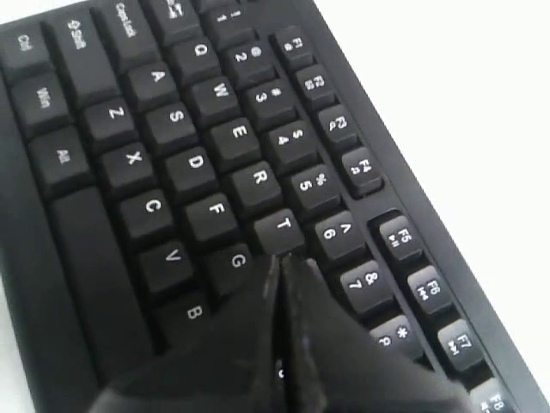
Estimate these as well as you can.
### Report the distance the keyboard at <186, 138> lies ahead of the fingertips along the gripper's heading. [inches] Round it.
~2 inches

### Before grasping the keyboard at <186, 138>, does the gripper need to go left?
yes

